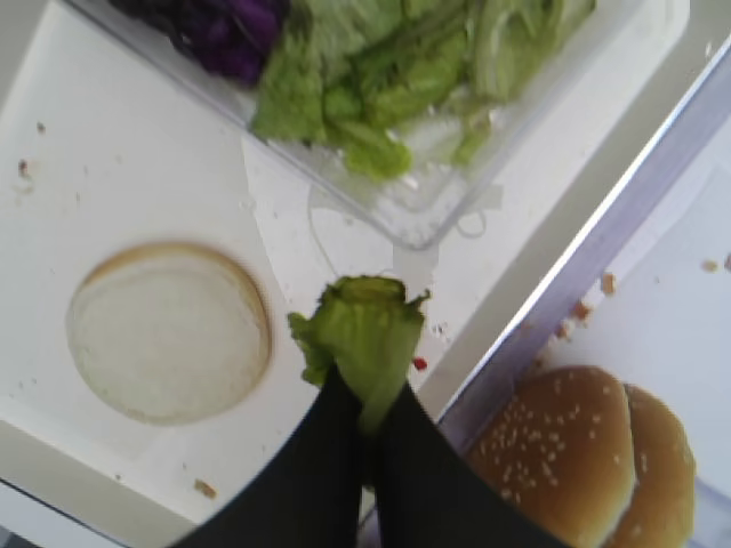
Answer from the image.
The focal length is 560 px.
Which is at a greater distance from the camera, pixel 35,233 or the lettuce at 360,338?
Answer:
pixel 35,233
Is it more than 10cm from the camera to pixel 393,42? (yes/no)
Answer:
yes
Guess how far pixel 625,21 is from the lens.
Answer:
22.5cm
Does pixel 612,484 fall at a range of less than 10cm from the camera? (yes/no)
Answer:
no
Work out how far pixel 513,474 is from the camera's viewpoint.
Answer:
19.7cm
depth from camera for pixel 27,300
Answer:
27.4cm
